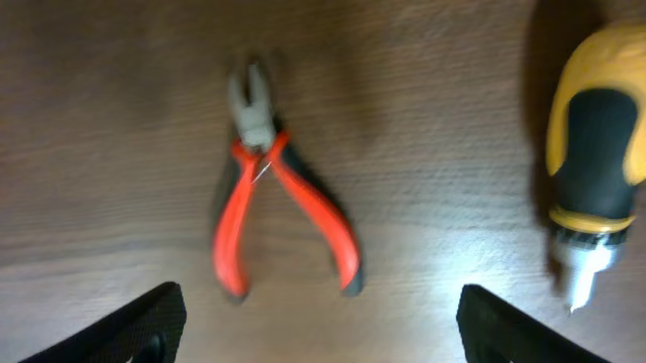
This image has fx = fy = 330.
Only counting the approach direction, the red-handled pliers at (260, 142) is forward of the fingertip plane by 5.6 centimeters.
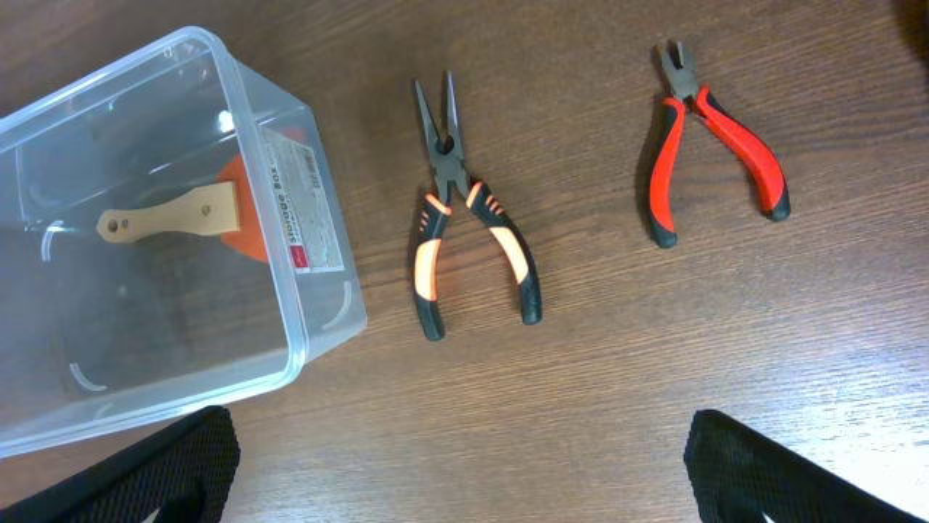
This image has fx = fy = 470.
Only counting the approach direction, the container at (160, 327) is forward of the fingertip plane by 23.9 centimeters.
